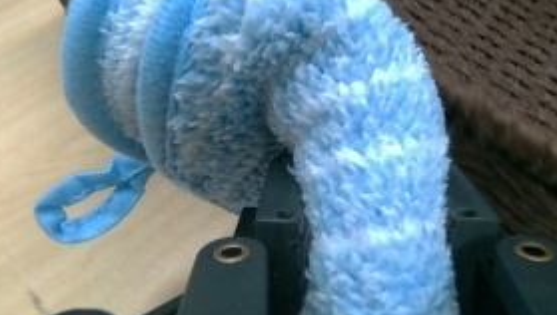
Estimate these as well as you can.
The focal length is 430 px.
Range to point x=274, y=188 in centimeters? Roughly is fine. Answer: Depth: 9 centimeters.
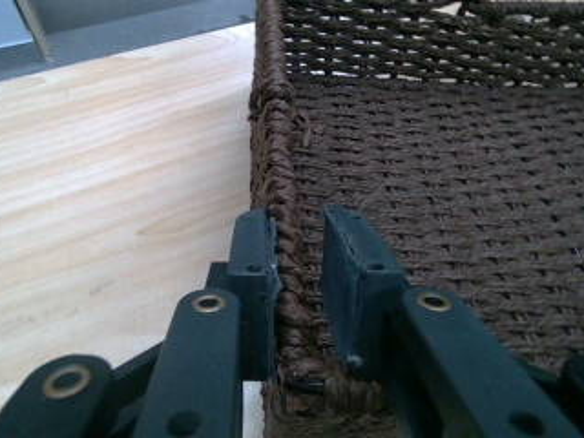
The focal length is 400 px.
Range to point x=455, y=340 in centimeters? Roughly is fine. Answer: Depth: 7 centimeters.
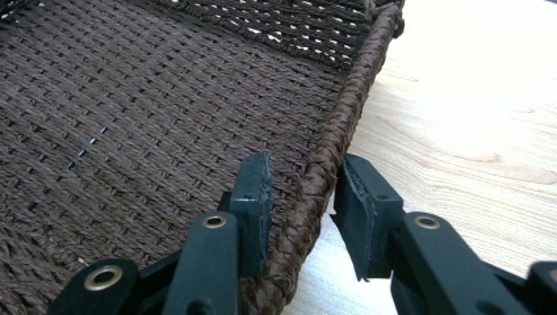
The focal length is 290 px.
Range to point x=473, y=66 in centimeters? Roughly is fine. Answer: Depth: 27 centimeters.
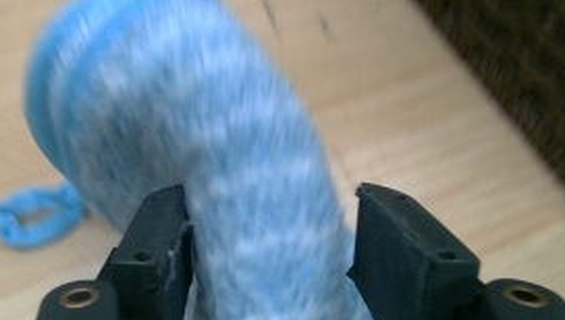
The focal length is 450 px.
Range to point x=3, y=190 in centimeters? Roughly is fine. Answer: Depth: 16 centimeters.
